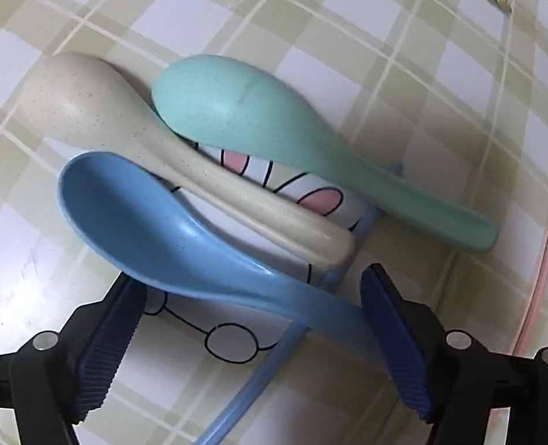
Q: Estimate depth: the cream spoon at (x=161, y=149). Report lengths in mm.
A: Maybe 122mm.
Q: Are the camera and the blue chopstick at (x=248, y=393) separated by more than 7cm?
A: yes
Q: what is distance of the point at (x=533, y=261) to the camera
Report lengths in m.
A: Roughly 0.156m from the viewpoint.
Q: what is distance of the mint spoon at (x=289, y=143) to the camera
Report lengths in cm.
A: Maybe 12.0cm.
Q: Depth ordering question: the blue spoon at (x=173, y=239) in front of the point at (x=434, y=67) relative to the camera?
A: yes
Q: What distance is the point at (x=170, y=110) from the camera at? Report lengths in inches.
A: Estimated at 4.7in.
